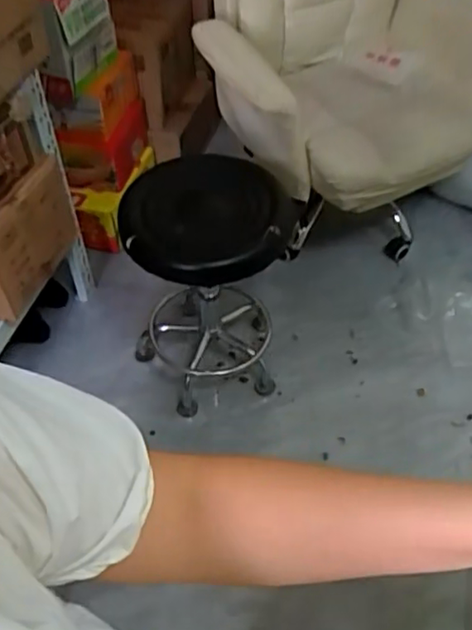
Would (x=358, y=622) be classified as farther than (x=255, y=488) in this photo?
Yes

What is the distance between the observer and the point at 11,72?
1.044 metres

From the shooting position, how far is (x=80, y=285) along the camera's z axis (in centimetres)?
173.5

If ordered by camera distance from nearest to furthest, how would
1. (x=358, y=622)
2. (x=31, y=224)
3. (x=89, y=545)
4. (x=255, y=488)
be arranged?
(x=89, y=545) < (x=255, y=488) < (x=358, y=622) < (x=31, y=224)

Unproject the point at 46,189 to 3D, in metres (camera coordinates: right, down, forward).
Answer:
(-0.406, -0.263, 1.325)

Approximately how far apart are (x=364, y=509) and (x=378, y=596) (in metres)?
0.861

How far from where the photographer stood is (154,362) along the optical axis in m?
1.528

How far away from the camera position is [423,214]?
6.188 feet

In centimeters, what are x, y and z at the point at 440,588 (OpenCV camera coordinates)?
(37.6, 50.6, 110.9)

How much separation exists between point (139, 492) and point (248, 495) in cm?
8.6

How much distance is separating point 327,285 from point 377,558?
4.501 ft

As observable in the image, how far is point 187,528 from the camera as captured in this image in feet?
1.265

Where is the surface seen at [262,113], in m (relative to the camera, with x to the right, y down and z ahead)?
(0.055, -0.416, 1.319)

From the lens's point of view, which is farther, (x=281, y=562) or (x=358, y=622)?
(x=358, y=622)

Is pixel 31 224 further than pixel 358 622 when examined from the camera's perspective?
Yes

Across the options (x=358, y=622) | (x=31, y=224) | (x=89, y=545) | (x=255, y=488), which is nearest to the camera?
(x=89, y=545)

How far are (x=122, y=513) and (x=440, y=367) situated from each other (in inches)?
47.89

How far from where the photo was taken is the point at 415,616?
1087mm

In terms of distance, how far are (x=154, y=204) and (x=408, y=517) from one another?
0.919 metres

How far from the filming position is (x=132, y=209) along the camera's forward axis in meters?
1.155

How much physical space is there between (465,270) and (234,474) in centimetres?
143.8

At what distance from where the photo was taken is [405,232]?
170.8 centimetres

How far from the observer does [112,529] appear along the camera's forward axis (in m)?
0.320
